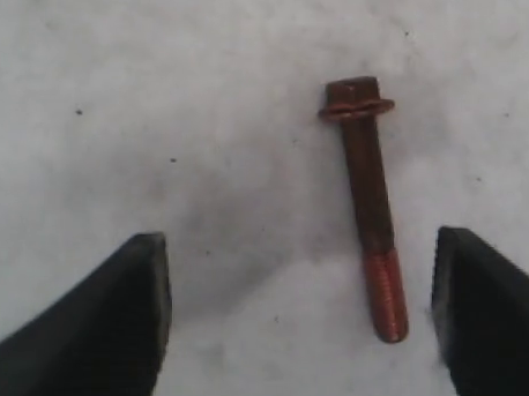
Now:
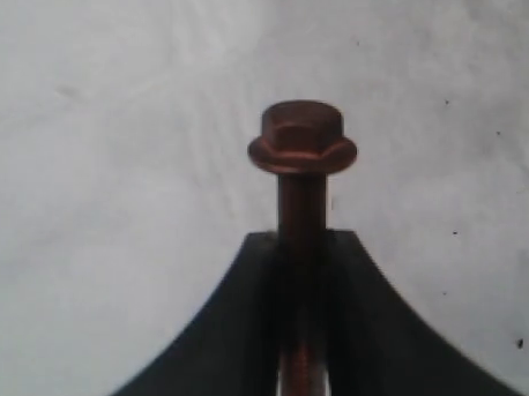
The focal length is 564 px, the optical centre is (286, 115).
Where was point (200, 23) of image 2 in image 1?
out of view
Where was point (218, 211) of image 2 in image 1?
out of view
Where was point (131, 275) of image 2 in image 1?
out of view
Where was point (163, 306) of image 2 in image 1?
out of view
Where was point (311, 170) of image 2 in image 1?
moved
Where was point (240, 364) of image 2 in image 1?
on the gripper
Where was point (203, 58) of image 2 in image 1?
out of view
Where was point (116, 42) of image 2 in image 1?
out of view
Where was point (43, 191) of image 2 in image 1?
out of view
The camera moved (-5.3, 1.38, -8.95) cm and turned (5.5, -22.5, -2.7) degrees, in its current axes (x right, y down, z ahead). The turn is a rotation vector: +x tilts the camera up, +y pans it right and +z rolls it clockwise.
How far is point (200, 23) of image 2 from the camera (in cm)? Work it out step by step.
Match in image 1: out of view, so can't triangulate
Depth by eye: about 23.3 cm
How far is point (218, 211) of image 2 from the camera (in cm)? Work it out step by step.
Match in image 1: out of view, so can't triangulate
Depth by eye: about 22.7 cm
